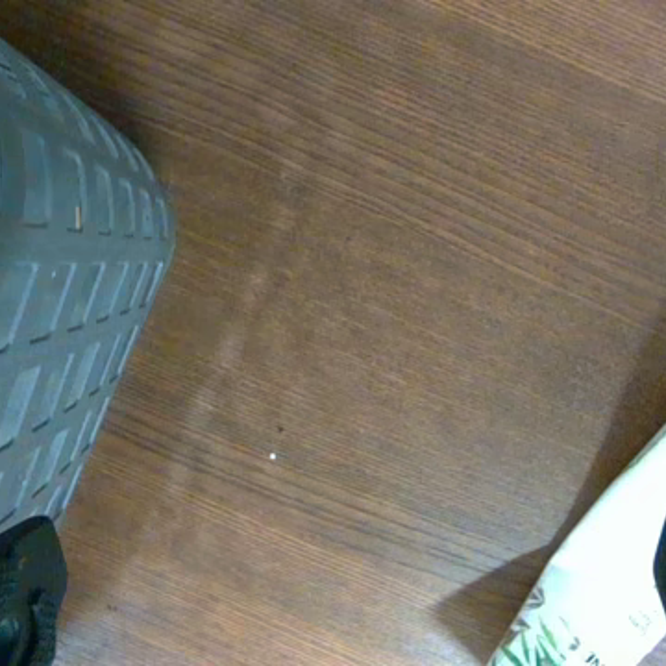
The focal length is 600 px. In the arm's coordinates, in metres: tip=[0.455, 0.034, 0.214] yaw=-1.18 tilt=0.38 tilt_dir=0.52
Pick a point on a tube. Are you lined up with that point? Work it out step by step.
Tube: pixel (591, 620)
Going straight down, the gripper lands at: (386, 365)
Offset right in the image ≈ 0.101 m
Offset up in the image ≈ -0.120 m
Image right, in the arm's axes = (cos(yaw), sin(yaw)) = (cos(-1.18), sin(-1.18)) = (0.381, -0.925)
Image up, in the arm's axes = (-sin(yaw), cos(yaw)) = (0.925, 0.381)
Move = offset right × image right + offset up × image up = 0.101 × (0.381, -0.925) + (-0.120) × (0.925, 0.381) = (-0.073, -0.139) m
New position = tip + move = (0.455, 0.034) + (-0.073, -0.139) = (0.382, -0.105) m
Distance to move = √((-0.073)² + (-0.139)²) = 0.157 m
Lined up (within 0.02 m)? 0.157 ≥ 0.02, so no
